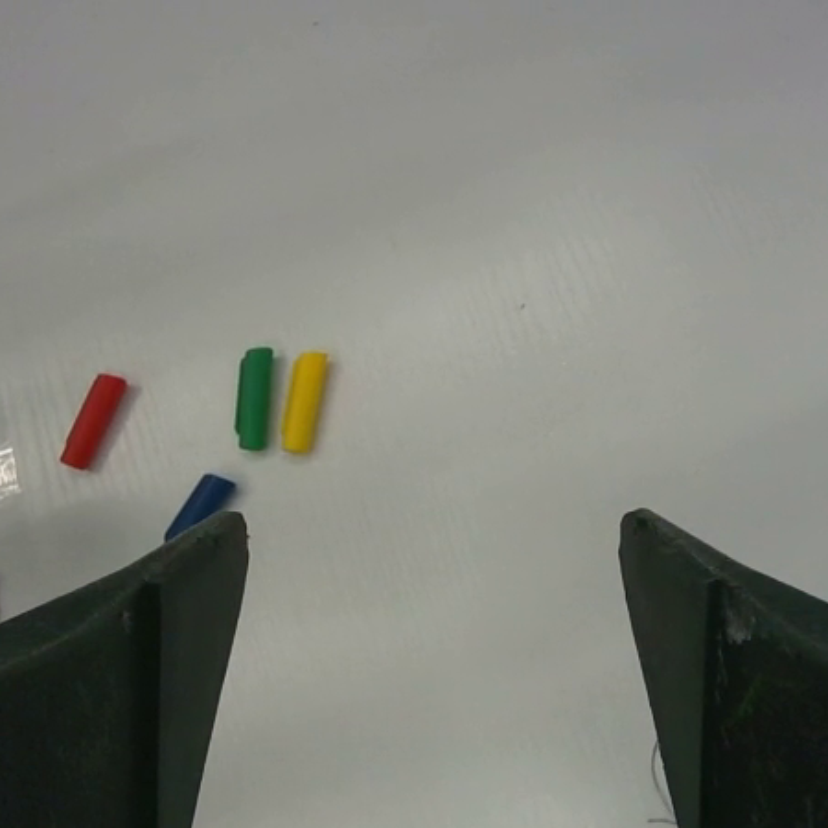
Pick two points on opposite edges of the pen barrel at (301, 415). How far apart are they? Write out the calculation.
Physical size ≈ 4.2 cm
Edges: (295, 453), (313, 352)
Size in pixels = √((313 - 295)² + (453 - 352)²) = 103 px
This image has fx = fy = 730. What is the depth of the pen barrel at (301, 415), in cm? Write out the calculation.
Depth = focal length · physical size / size in pixels = 730 · 4.2 / 103 = 29.8 cm
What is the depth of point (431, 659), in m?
0.281
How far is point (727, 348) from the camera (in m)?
0.290
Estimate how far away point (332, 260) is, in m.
0.309
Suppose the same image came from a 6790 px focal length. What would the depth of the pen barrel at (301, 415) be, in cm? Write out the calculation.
Depth = focal length · physical size / size in pixels = 6790 · 4.2 / 103 = 276.9 cm
